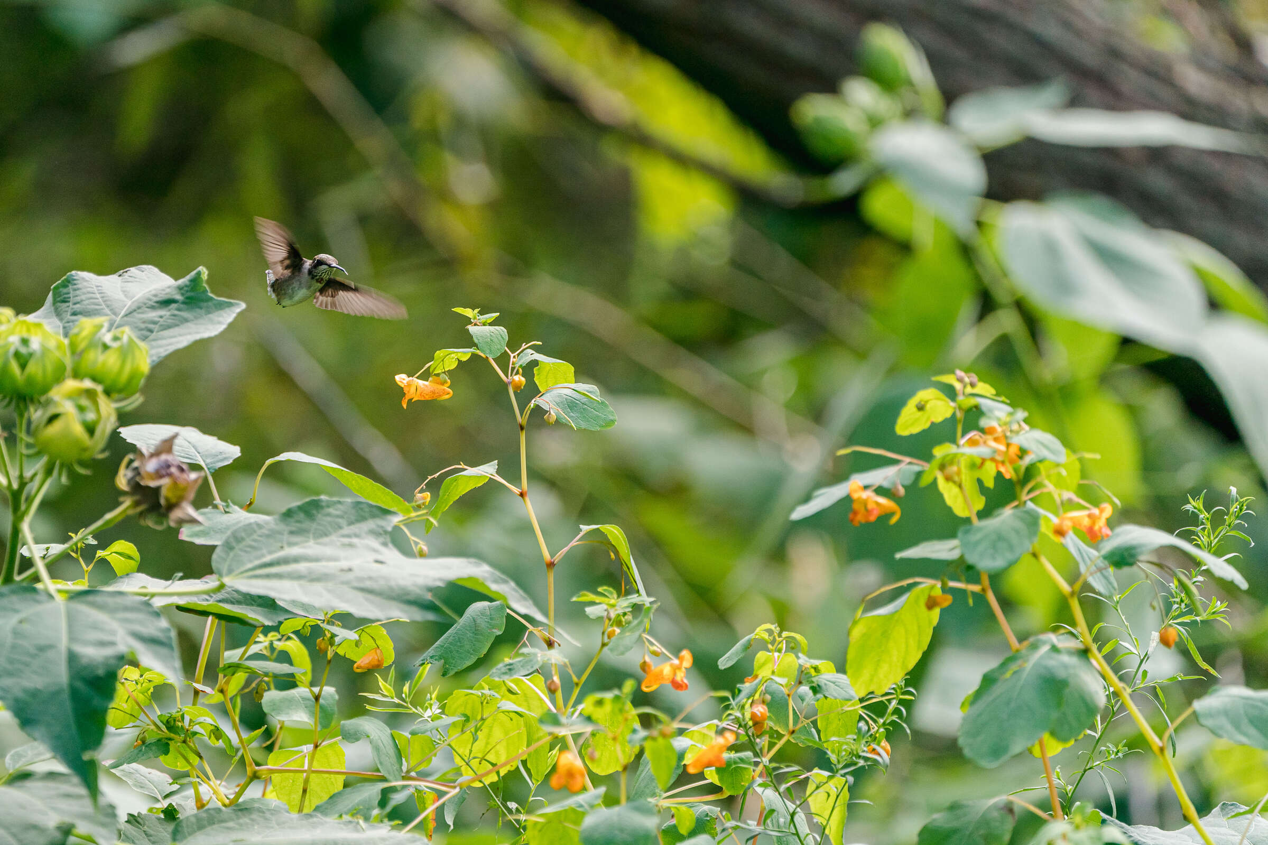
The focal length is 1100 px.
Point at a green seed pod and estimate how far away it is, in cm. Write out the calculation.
Position in the image: (74, 422)
Opposite edges: (48, 456), (99, 388)
Span in pixels = √((99 − 48)² + (456 − 388)²) = 85 px
Actual span ≈ 2.4 cm
Depth = focal length × actual span / span in pixels = 1100 × 2.4 / 85 = 31.1 cm
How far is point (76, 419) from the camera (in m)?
0.306
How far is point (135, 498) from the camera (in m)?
0.316
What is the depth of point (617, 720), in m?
0.322
